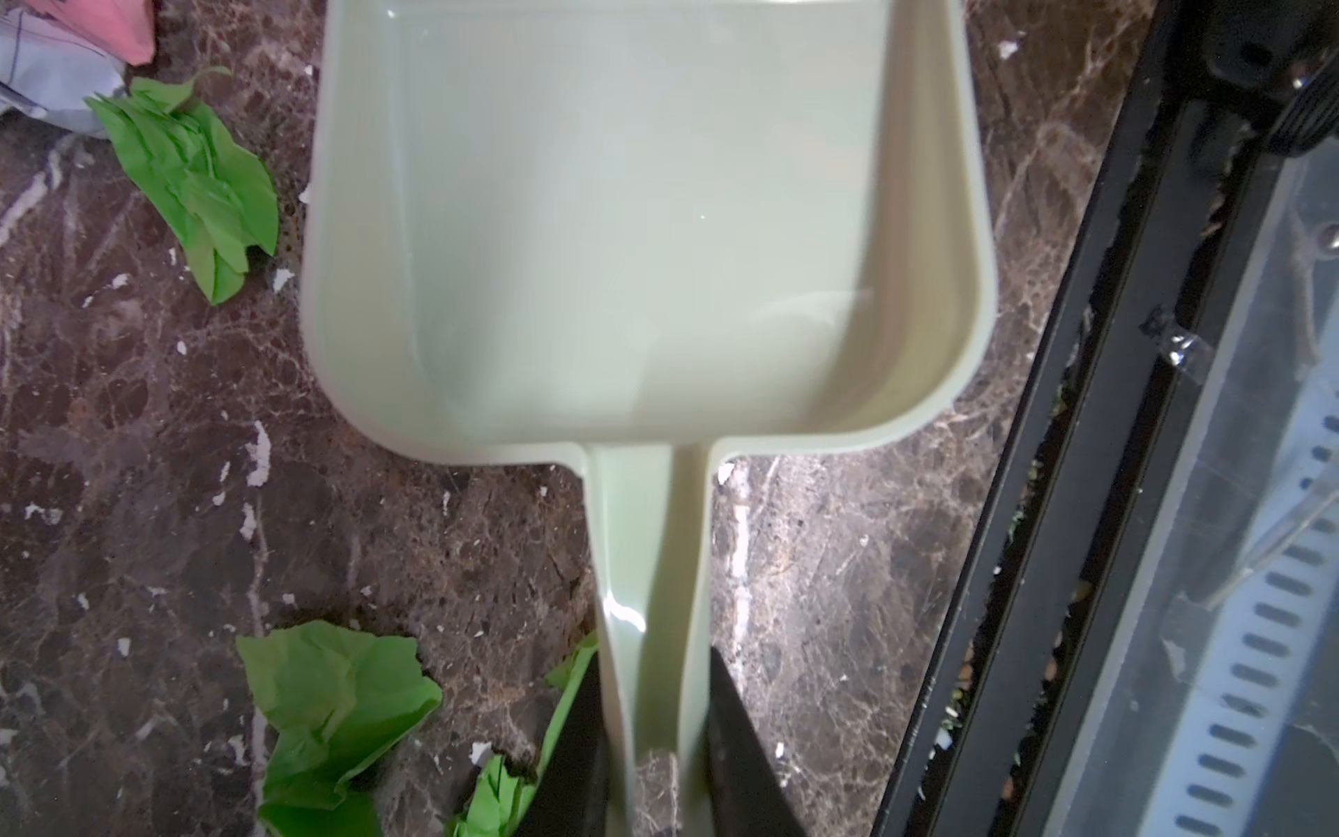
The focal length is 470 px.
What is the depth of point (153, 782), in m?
0.168
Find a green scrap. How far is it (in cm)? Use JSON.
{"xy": [206, 184], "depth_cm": 14.5}
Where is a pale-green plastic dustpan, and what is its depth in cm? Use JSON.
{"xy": [648, 259], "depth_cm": 10.5}
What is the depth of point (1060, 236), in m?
0.164
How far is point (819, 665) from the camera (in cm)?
16.9
